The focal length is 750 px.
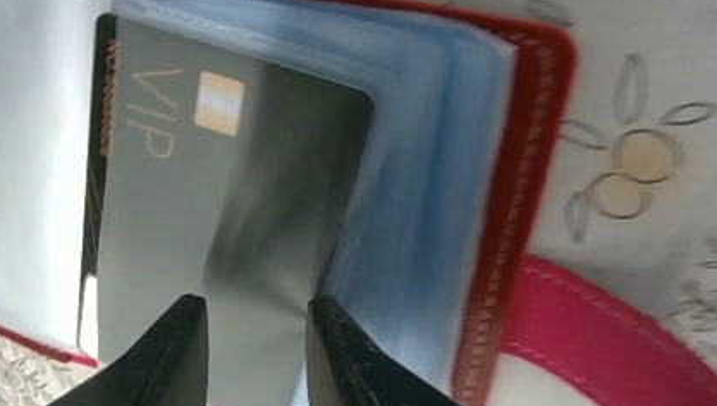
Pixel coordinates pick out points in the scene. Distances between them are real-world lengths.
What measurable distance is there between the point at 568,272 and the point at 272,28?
6.8cm

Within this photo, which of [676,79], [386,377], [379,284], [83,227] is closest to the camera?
[386,377]

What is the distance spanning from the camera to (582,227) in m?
0.134

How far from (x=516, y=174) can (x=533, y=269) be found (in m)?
0.019

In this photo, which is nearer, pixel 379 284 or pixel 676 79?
pixel 676 79

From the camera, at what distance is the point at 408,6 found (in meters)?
0.128

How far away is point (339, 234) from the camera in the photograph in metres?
0.142

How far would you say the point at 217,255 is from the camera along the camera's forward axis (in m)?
0.153

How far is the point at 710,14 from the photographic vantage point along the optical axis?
0.115 m

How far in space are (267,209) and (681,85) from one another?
7.3 centimetres

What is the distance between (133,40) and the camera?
0.140m

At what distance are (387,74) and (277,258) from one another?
0.045 meters

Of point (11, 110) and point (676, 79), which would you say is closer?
point (676, 79)

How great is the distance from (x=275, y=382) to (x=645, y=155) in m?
0.088

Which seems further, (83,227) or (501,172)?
(83,227)

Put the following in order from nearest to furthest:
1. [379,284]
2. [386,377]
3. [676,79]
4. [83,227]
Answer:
[386,377] < [676,79] < [379,284] < [83,227]

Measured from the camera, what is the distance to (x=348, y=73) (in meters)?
0.128

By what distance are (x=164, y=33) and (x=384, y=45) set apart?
4.3 cm

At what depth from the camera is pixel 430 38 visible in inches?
4.89

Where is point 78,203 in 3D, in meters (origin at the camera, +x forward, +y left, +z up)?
(0.164, 0.065, 0.000)

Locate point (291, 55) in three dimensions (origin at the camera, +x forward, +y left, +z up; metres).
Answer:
(0.130, 0.012, 0.026)

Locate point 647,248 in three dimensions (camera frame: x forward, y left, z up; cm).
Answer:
(13.2, -4.8, -0.8)

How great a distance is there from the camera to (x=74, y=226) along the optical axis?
16.7 cm
